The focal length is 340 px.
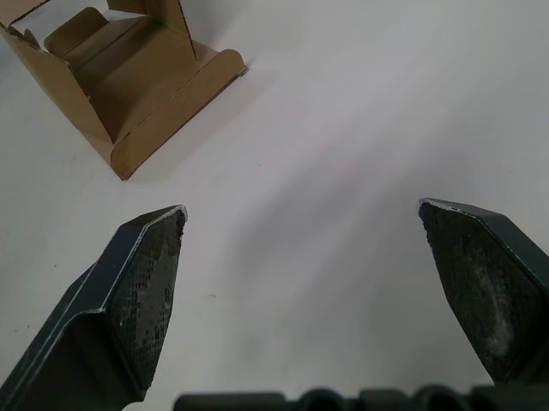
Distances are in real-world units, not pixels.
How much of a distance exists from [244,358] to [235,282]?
0.031 metres

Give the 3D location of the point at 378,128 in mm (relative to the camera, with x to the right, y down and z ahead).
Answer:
(54, -40, 176)

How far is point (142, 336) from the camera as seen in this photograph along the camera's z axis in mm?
69

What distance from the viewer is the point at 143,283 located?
0.071 metres

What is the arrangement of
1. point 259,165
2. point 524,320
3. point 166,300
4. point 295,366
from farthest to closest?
point 259,165 → point 295,366 → point 166,300 → point 524,320

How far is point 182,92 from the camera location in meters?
0.200

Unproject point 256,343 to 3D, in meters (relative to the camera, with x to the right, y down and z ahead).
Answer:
(-0.008, 0.055, 0.133)

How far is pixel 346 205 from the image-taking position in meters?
0.156

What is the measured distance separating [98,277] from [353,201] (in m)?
0.118

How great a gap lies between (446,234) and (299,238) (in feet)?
0.244

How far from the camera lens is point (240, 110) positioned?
20.8cm

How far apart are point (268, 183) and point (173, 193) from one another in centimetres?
5.4

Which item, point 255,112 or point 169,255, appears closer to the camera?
point 169,255

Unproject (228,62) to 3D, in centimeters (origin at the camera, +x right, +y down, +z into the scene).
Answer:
(-3.0, -9.0, 21.0)

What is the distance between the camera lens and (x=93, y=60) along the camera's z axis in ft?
0.861

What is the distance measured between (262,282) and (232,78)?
142mm

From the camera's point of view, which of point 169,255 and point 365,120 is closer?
point 169,255

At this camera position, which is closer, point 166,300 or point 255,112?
point 166,300

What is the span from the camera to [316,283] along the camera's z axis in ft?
0.460

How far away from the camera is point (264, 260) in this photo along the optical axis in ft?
0.495

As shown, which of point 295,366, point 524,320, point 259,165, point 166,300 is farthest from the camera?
point 259,165

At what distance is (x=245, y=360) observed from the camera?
0.130 metres

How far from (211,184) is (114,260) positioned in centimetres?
11.8
